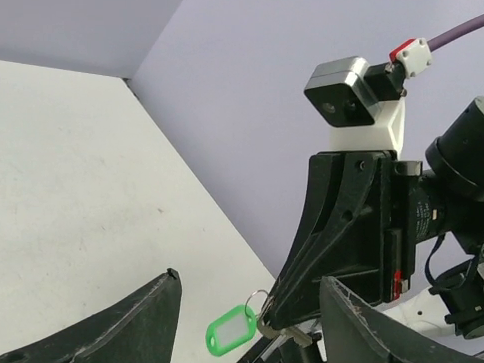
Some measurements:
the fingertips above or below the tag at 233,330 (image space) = above
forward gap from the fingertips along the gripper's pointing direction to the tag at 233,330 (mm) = 25
